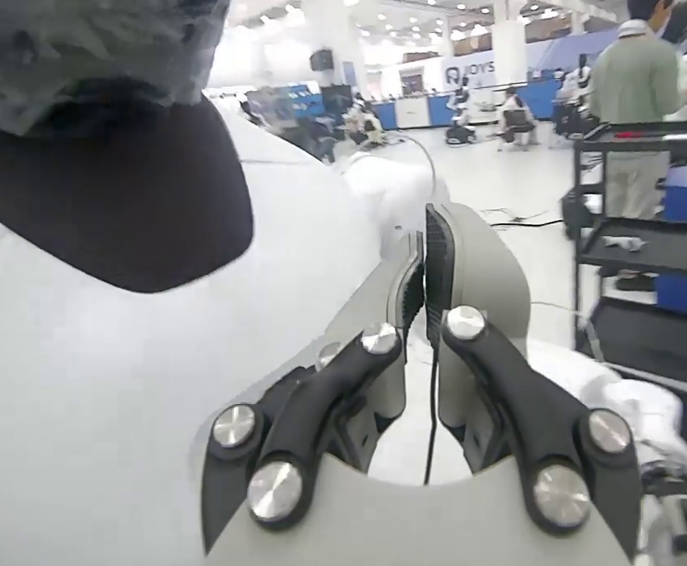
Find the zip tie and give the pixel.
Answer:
(433,426)

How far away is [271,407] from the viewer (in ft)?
0.27

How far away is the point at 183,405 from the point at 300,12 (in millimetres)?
6508

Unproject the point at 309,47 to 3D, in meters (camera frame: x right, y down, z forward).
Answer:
(-0.500, -3.470, 5.385)

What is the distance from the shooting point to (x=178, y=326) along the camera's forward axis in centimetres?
19.4

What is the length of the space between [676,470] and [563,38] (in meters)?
7.00

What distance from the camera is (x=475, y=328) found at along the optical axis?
0.271ft

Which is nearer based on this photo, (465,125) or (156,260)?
(156,260)

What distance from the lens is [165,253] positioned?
0.649 ft

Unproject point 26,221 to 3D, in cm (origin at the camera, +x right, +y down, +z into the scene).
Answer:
(-13.8, -2.7, 18.0)

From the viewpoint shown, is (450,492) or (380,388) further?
(380,388)

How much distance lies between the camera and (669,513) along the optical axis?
266 mm

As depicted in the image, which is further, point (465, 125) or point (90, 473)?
point (465, 125)

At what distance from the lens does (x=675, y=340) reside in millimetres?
1172

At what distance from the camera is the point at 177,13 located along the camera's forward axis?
15.0cm

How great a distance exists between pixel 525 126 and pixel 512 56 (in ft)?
3.85

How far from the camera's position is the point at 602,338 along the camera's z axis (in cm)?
125.1

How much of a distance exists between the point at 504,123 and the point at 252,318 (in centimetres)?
641.4
